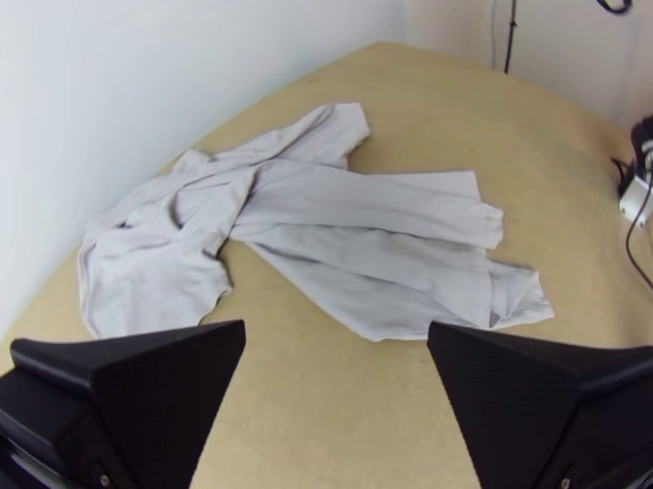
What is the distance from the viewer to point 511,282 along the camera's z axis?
0.911 ft

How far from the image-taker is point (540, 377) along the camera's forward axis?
0.157ft

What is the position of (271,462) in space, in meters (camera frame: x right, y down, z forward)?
(-0.048, 0.183, 0.214)

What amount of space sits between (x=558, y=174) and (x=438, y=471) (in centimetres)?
41.6

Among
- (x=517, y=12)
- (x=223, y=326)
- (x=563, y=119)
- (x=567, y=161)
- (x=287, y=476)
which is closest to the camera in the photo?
(x=223, y=326)

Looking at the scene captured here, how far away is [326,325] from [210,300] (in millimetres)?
127

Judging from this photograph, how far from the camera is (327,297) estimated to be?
301mm

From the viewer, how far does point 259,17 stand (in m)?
0.497

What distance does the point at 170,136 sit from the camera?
49.6 centimetres

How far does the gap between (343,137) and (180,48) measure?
0.333 metres

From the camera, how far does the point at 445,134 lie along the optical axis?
0.432 metres

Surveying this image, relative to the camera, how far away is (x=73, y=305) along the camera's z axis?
1.108 ft

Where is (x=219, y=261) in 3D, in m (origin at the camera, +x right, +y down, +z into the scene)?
(-0.121, 0.019, 0.342)

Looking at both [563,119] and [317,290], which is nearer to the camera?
[317,290]

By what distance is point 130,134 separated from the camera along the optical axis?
1.416 feet

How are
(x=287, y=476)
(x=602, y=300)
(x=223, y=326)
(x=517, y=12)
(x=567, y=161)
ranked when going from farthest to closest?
1. (x=517, y=12)
2. (x=567, y=161)
3. (x=602, y=300)
4. (x=287, y=476)
5. (x=223, y=326)

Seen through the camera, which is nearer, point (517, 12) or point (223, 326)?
point (223, 326)

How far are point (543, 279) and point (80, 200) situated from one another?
2.186 feet

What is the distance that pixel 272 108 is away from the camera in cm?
54.1

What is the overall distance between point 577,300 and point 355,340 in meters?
0.244

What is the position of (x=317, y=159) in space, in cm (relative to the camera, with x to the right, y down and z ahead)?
(-1.2, -11.6, 41.7)

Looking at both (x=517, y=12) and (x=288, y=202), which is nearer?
(x=288, y=202)
